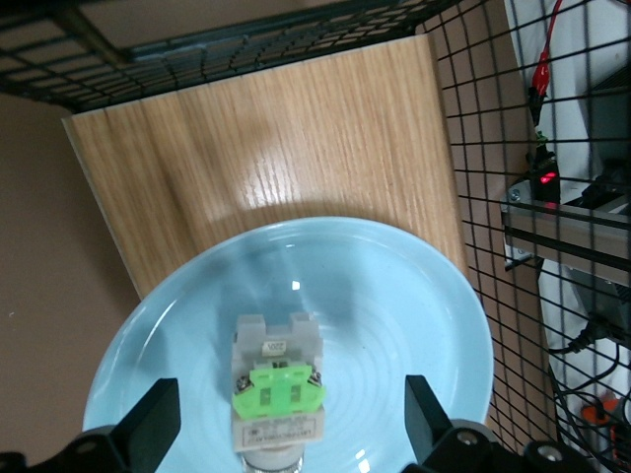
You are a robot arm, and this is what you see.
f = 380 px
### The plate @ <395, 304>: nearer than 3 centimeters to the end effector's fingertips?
no

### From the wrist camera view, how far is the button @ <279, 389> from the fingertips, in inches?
0.4 inches

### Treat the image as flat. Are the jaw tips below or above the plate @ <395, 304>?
below

